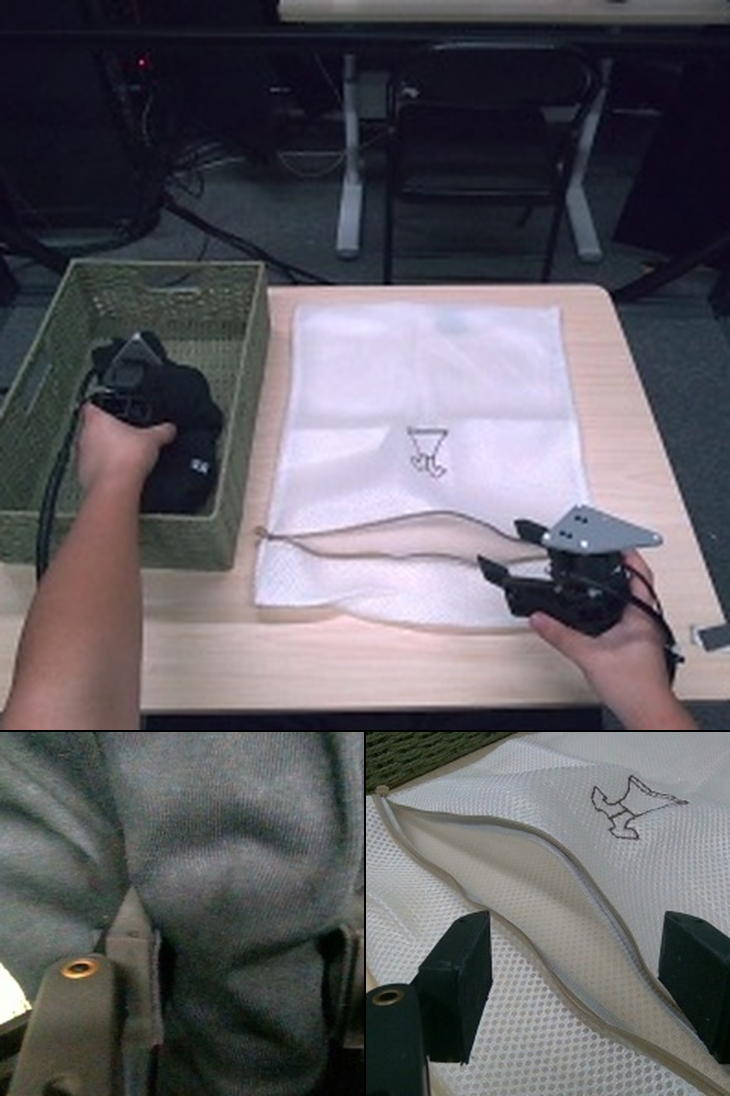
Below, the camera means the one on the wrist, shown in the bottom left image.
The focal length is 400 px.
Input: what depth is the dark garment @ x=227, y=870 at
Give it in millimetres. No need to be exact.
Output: 79
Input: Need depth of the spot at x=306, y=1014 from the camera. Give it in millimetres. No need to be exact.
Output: 85
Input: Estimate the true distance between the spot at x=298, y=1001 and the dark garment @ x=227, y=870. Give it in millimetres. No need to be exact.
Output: 32
